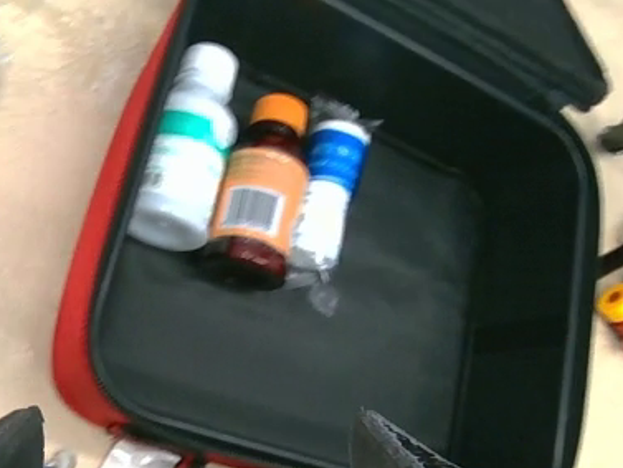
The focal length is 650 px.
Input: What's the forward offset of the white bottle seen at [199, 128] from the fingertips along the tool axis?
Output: 0.187 meters
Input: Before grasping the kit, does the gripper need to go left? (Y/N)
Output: N
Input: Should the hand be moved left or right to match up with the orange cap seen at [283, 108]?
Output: right
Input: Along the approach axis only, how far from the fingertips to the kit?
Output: 0.239 meters
